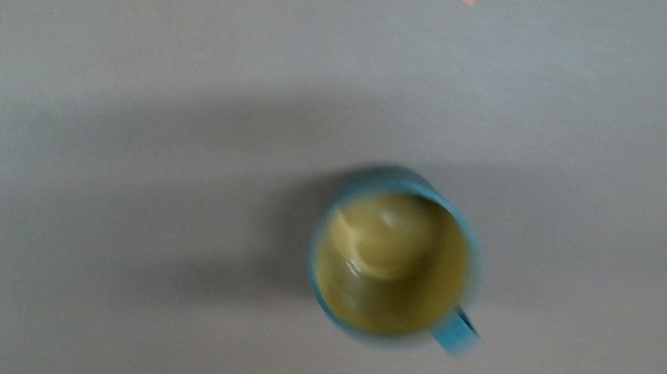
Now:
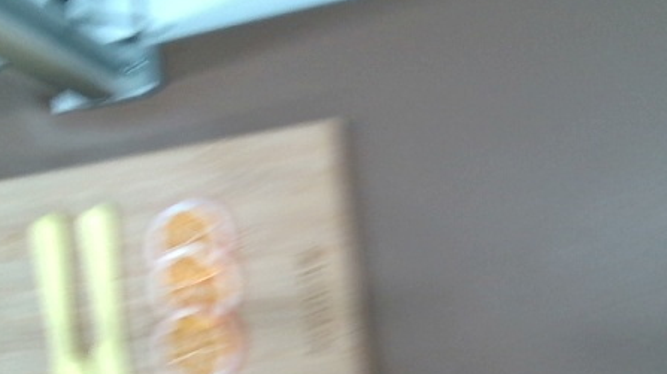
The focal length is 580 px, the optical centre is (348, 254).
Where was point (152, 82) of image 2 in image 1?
out of view
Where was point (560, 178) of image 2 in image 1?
out of view
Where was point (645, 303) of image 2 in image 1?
[92, 72]
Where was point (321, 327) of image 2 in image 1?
out of view
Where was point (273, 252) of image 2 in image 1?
out of view
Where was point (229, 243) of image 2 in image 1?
out of view
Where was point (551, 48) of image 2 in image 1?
out of view
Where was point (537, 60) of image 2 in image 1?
out of view
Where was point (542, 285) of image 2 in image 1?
out of view
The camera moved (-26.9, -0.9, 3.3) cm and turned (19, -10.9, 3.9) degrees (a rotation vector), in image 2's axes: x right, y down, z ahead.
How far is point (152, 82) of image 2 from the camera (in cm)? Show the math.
In image 1: out of view, so can't triangulate
Estimated depth: about 42.2 cm
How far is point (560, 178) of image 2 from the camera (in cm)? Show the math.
In image 1: out of view, so can't triangulate
Estimated depth: about 36.5 cm
